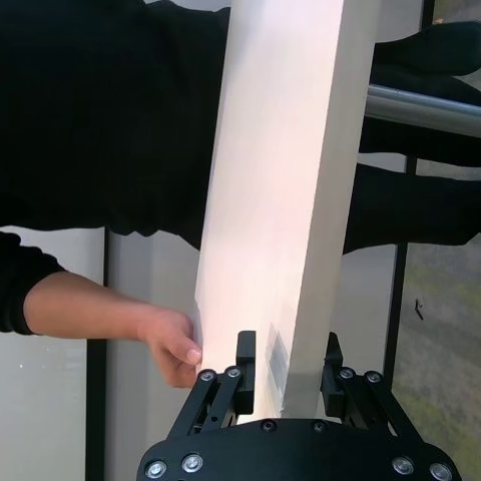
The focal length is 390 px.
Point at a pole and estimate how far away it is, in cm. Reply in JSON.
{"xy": [387, 104], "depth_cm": 35.1}
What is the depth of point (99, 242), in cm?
109.8
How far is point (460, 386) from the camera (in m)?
1.156
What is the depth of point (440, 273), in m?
1.253
